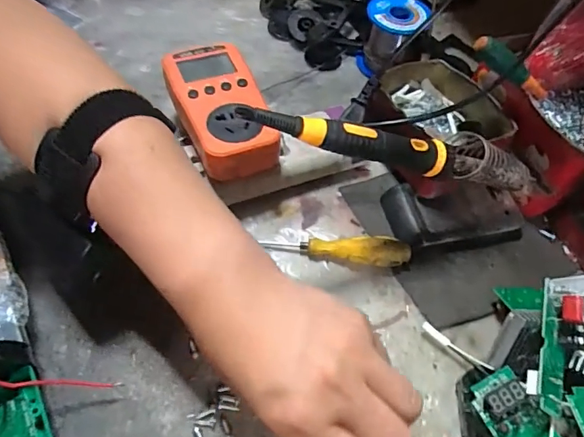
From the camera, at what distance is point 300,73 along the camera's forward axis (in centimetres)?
47.8

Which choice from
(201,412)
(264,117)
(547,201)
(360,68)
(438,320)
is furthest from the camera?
(360,68)

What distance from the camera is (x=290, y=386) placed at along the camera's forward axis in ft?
0.661

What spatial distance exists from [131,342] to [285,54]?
13.01 inches

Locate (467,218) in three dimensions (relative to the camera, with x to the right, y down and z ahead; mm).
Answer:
(150, 0, 396)

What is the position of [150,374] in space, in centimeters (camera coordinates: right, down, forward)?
(-9.3, 10.3, 30.6)

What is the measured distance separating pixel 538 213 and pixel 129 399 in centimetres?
35.4

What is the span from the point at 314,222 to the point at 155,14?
0.311 meters

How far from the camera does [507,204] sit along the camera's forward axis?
0.394 metres

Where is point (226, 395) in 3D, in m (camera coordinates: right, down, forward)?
(-0.043, 0.115, 0.301)

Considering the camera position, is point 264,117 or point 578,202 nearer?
point 264,117

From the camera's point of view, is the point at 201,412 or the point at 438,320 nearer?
the point at 201,412

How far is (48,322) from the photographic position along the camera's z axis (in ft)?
1.044

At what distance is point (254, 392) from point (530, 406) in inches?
7.48

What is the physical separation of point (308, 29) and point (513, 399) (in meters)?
0.385

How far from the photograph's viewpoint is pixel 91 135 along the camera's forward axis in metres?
0.246

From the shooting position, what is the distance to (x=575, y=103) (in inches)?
14.96

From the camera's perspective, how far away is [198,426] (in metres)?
0.290

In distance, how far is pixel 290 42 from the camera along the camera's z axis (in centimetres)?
49.6

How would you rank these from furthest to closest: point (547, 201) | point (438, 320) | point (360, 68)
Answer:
point (360, 68) → point (547, 201) → point (438, 320)

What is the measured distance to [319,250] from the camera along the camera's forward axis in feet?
1.181

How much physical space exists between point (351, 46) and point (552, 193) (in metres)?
0.252
